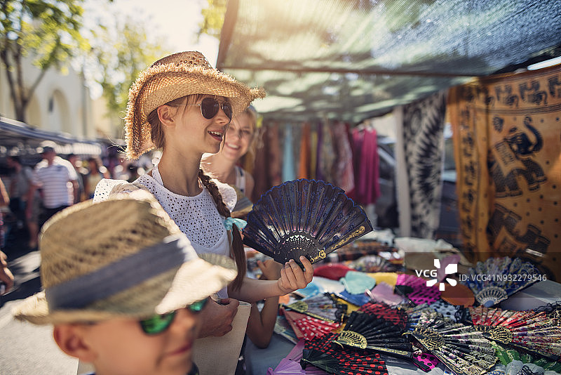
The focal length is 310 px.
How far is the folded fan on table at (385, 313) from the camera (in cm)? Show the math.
Edges: (360, 306), (406, 325)
True size ≈ 34.6 cm
Size in the image = sqrt((406 - 360)^2 + (325 - 306)^2) = 50 px
Depth = focal length * true size / size in the image = 310 * 34.6 / 50 = 214.5 cm
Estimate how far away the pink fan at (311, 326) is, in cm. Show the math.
Edges: (282, 311), (340, 326)
True size ≈ 40.4 cm
Size in the image = sqrt((340 - 282)^2 + (326 - 311)^2) = 60 px
Depth = focal length * true size / size in the image = 310 * 40.4 / 60 = 208.7 cm
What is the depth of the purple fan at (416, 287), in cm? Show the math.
Edges: (398, 275), (440, 298)
True size ≈ 39.0 cm
Size in the image = sqrt((440 - 398)^2 + (298 - 275)^2) = 48 px
Depth = focal length * true size / size in the image = 310 * 39.0 / 48 = 251.9 cm
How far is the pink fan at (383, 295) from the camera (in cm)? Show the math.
Edges: (370, 297), (404, 297)
True size ≈ 28.3 cm
Size in the image = 404 - 370 = 34 px
Depth = focal length * true size / size in the image = 310 * 28.3 / 34 = 258.0 cm
